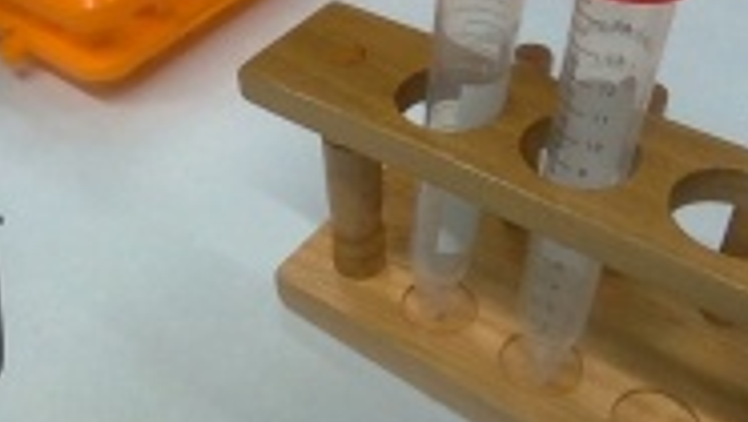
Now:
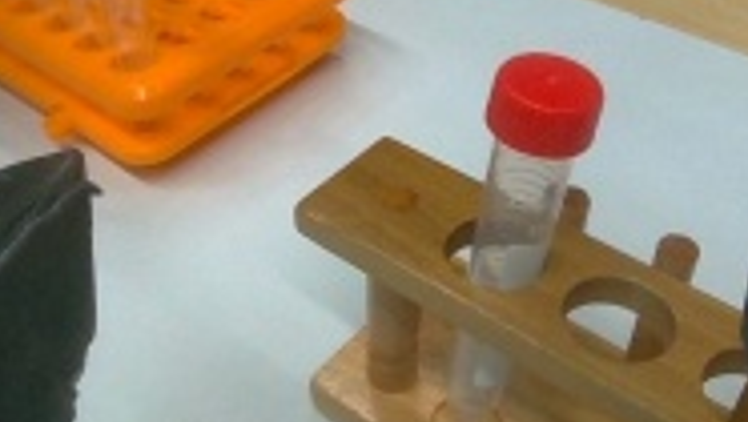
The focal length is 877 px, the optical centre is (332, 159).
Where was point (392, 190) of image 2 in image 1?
[339, 48]
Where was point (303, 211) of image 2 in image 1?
[246, 72]
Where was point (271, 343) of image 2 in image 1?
[237, 246]
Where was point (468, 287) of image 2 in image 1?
[422, 131]
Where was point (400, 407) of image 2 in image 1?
[368, 293]
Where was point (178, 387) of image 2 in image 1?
[142, 294]
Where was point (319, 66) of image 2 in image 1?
out of view
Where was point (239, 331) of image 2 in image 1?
[203, 237]
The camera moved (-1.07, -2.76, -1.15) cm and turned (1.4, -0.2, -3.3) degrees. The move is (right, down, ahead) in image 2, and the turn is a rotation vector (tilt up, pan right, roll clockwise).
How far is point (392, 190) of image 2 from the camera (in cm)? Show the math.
In image 1: (339, 48)
Lens distortion: small
With the camera's turn undone = (339, 48) rotated by (-1.4, 0.2, 3.3) degrees = (348, 70)
Disparity in y = 70 − 190 = -120 px
Pixels from centre = 70 − 159 = -89 px
Depth = (focal length × move down − pixels from centre × move ahead) ÷ disparity = (877 × (-2.76) − (-89) × (-1.15)) ÷ (-120) = (-2420.52 − 102.35) ÷ (-120) = -2522.87 ÷ (-120) = 21.0 cm
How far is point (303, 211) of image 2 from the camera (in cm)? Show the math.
In image 1: (246, 72)
Lens distortion: small
With the camera's turn undone = (246, 72) rotated by (-1.4, 0.2, 3.3) degrees = (254, 89)
Disparity in y = 89 − 211 = -122 px
Pixels from centre = 89 − 159 = -70 px
Depth = (focal length × move down − pixels from centre × move ahead) ÷ disparity = (877 × (-2.76) − (-70) × (-1.15)) ÷ (-122) = (-2420.52 − 80.5) ÷ (-122) = -2501.02 ÷ (-122) = 20.5 cm
